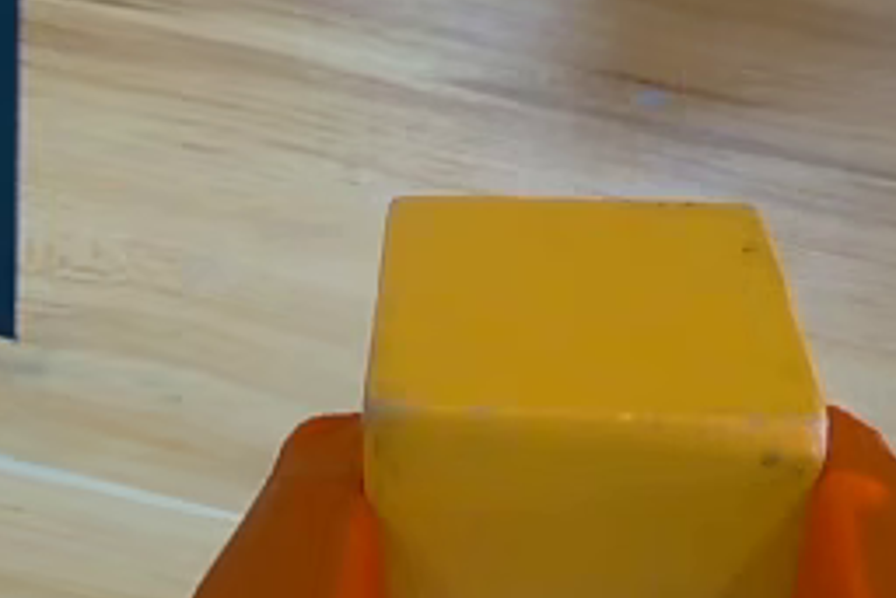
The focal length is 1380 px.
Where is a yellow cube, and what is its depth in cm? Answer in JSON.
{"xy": [593, 400], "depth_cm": 12.4}
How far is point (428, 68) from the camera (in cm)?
22.2
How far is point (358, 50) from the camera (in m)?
0.222
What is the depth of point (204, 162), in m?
0.236
